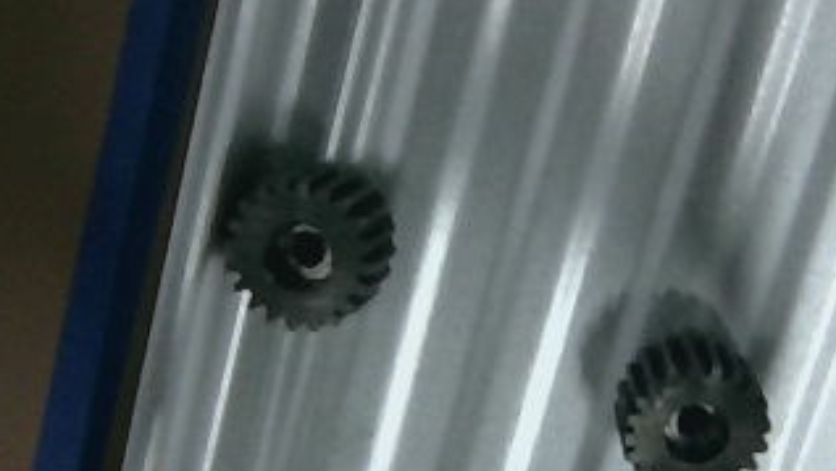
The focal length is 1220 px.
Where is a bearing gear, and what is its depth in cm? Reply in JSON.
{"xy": [690, 401], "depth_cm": 17.1}
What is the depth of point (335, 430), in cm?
18.4
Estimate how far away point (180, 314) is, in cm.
17.6
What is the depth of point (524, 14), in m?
0.169
